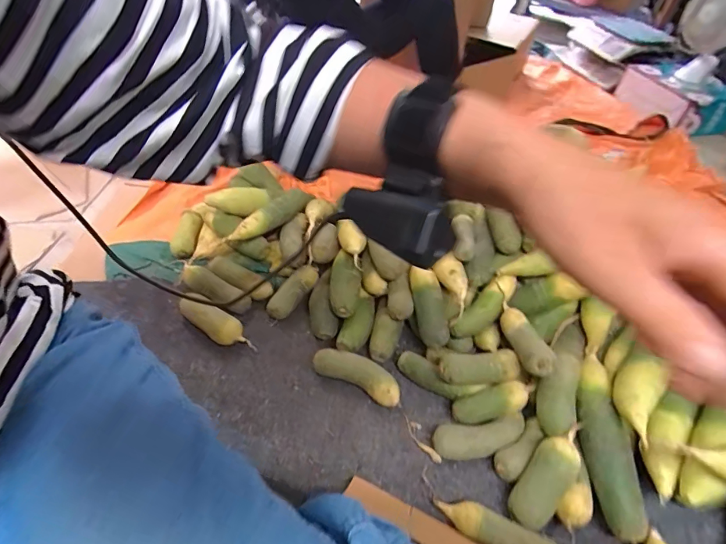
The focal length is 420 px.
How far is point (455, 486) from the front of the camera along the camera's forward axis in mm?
593

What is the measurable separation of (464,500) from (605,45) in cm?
228.7

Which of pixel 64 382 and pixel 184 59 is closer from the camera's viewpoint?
pixel 184 59

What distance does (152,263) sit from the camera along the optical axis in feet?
2.839

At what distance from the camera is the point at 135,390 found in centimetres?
27.8

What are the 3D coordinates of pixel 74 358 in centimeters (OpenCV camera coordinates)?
(-20.8, 6.2, 30.2)

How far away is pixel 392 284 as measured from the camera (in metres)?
0.774

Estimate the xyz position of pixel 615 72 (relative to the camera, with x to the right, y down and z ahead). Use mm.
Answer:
(1173, -927, 1948)

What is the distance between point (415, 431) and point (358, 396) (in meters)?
0.108

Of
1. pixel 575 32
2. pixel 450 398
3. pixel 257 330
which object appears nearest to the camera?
pixel 450 398

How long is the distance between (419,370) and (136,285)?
0.565 metres

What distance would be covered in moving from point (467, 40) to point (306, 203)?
1.327 meters

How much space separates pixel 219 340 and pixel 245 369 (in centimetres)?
7.2

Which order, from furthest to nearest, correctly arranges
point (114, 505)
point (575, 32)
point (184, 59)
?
point (575, 32) > point (184, 59) > point (114, 505)

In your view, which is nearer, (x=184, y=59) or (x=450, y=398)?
(x=184, y=59)

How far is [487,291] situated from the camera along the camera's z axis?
74.6cm

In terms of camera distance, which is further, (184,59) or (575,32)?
(575,32)

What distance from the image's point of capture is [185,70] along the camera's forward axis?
0.792 ft

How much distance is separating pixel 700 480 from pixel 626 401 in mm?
114

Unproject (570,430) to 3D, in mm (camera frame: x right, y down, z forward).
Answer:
(294, 225, 593)

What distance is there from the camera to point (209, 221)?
0.864m

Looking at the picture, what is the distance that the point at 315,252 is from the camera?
807 millimetres

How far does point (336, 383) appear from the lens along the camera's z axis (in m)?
0.713
